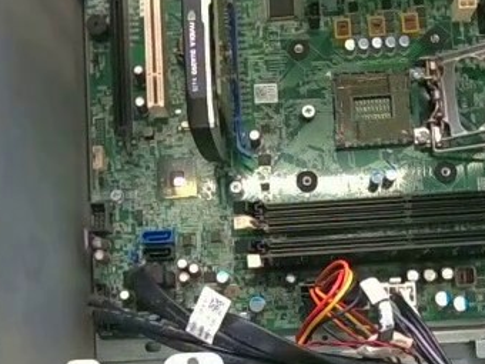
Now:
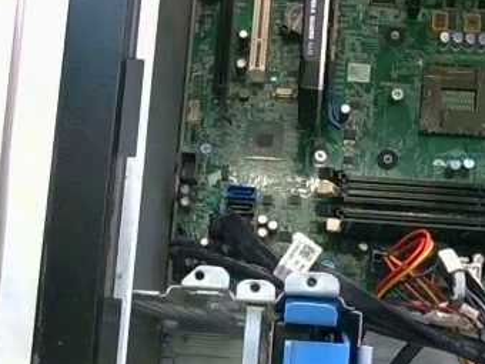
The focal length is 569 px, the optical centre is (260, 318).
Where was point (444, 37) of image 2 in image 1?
[349, 45]
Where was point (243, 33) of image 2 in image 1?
[138, 69]
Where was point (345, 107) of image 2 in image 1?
[254, 133]
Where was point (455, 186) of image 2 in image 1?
[381, 200]
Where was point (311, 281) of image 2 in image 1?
[193, 363]
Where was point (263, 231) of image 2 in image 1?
[184, 276]
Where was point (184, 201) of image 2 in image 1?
[99, 255]
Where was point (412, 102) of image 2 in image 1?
[326, 116]
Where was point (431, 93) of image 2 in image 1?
[343, 105]
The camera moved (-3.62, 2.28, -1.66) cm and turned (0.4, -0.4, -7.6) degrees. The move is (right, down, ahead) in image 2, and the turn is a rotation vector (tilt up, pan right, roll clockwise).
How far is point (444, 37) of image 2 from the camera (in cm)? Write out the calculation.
Match in image 1: (349, 45)
Lens distortion: small
Corrected for the turn = (349, 45) rotated by (-0.4, 0.4, 7.6) degrees = (388, 64)
Disparity in x = 388 − 444 = -56 px
Pixels from centre = 388 − 260 = 128 px
Depth = (focal length × move right − pixels from centre × move ahead) / disparity = (569 × (-3.62) − 128 × (-1.66)) / (-56) = (-2059.78 − (-212.48)) / (-56) = -1847.3 / (-56) = 33.0 cm
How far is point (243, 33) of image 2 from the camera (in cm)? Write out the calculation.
Match in image 1: (138, 69)
Lens distortion: small
Corrected for the turn = (138, 69) rotated by (-0.4, 0.4, 7.6) degrees = (176, 60)
Disparity in x = 176 − 243 = -67 px
Pixels from centre = 176 − 260 = -84 px
Depth = (focal length × move right − pixels from centre × move ahead) / disparity = (569 × (-3.62) − (-84) × (-1.66)) / (-67) = (-2059.78 − 139.44) / (-67) = -2199.22 / (-67) = 32.8 cm
